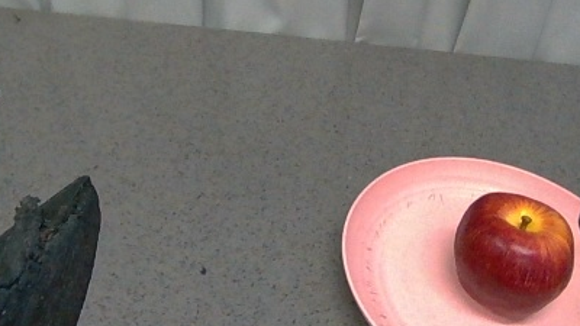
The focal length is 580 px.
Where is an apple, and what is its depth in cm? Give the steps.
Position in the image: (512, 242)
Edges: (485, 308), (539, 202)
Size in pixels = sqrt((539 - 485)^2 + (308 - 202)^2) = 119 px
True size: about 8.2 cm
Distance = focal length * true size / size in pixels = 580 * 8.2 / 119 = 40.0 cm
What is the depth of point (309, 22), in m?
0.740
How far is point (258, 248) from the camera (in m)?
0.456
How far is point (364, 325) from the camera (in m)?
0.403
